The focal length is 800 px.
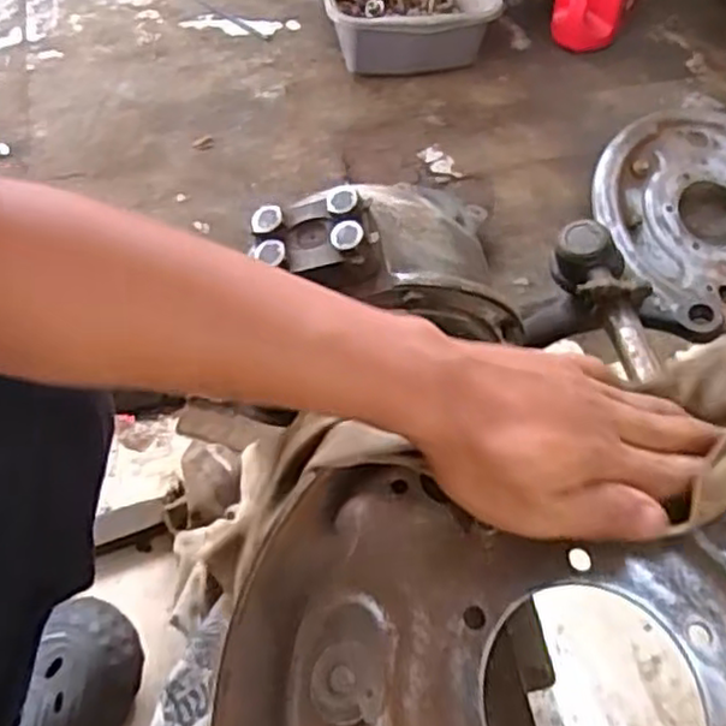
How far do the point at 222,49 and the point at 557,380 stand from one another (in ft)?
3.138

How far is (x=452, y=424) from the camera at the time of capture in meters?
0.352

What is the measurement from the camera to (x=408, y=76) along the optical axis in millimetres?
1113

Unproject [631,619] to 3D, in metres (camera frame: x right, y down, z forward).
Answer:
(0.236, 0.213, 0.745)

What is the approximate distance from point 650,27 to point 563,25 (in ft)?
0.510

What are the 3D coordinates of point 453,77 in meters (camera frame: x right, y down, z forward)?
(0.135, -0.427, 1.118)

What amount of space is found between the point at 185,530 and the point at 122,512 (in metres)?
0.079

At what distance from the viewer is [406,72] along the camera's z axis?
110.5cm

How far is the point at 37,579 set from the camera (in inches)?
16.21

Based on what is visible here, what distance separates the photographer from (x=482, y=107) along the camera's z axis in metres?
1.096

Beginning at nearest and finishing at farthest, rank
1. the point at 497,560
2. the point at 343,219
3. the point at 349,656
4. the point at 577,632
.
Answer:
the point at 349,656
the point at 497,560
the point at 343,219
the point at 577,632

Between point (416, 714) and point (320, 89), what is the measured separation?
916mm

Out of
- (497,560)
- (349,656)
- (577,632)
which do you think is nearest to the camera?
(349,656)

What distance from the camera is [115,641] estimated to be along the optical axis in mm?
675

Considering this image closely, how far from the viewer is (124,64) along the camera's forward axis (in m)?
1.121

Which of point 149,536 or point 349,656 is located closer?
point 349,656

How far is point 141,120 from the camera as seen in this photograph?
1045mm

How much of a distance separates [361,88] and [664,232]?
47.3cm

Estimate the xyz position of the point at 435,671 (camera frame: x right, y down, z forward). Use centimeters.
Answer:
(3.2, 12.3, 36.7)

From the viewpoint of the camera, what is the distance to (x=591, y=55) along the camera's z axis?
1.163 metres

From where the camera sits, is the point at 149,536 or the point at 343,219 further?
the point at 149,536

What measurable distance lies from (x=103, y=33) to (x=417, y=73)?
480 mm

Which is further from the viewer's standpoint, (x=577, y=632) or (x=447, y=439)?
(x=577, y=632)
